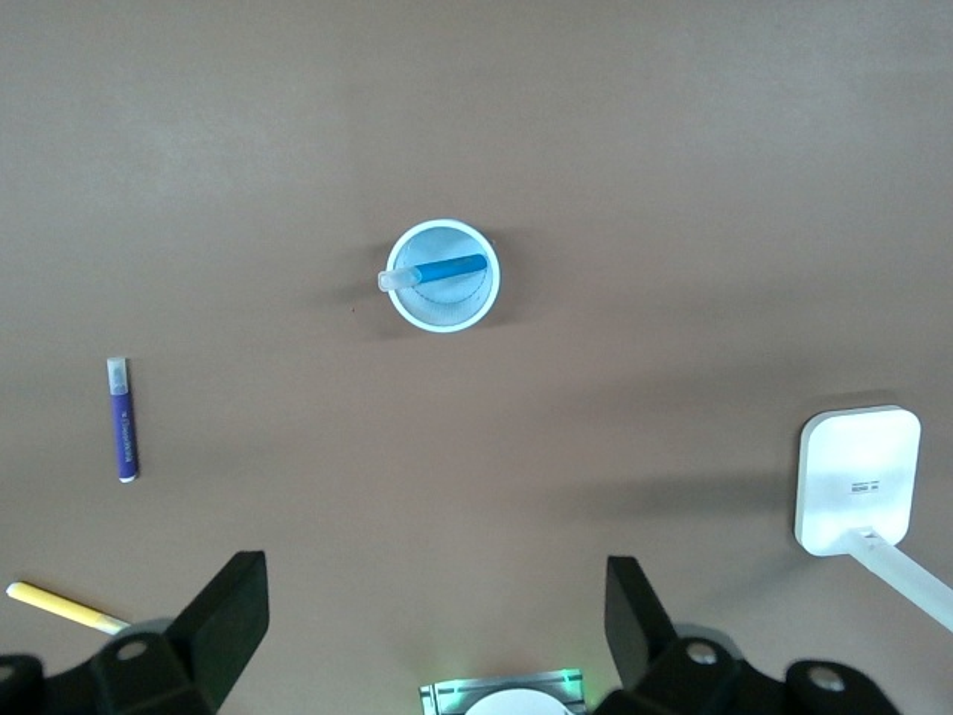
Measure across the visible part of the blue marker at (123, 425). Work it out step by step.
Real span ≈ 13.2 cm
Opposite edges: (116, 357), (129, 482)
Span in pixels = √((129 − 116)² + (482 − 357)²) = 126 px
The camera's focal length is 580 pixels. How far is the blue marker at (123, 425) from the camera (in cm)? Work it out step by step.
Depth = focal length × real span ÷ span in pixels = 580 × 13.2 ÷ 126 = 60.8 cm
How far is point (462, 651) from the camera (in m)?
0.673
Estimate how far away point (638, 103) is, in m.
0.515
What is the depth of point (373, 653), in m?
0.670
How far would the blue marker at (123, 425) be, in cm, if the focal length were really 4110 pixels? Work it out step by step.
Depth = focal length × real span ÷ span in pixels = 4110 × 13.2 ÷ 126 = 430.6 cm
